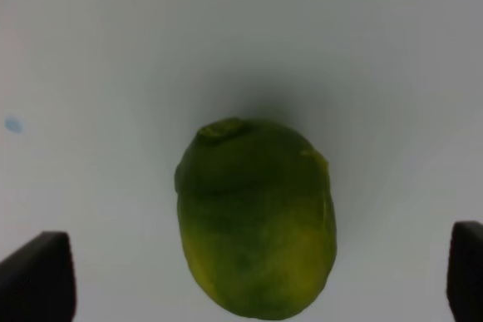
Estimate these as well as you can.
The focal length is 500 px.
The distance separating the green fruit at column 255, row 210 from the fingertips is 2.1 in.
